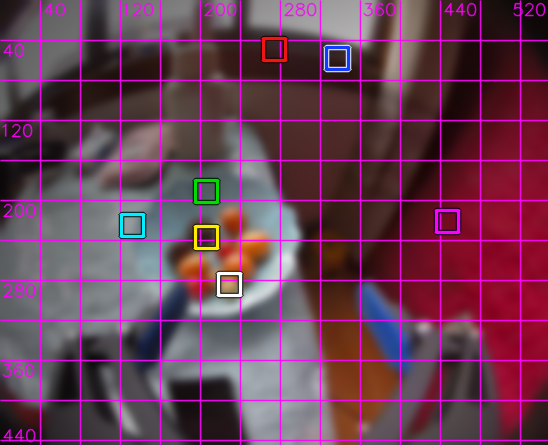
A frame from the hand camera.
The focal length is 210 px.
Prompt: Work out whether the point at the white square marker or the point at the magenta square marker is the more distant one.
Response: The point at the magenta square marker

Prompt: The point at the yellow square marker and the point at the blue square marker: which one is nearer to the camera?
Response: The point at the yellow square marker

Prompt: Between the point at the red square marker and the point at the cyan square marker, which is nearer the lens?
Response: The point at the cyan square marker

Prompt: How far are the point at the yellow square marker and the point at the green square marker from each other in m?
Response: 0.080 metres

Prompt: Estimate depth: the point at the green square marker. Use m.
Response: 0.321 metres

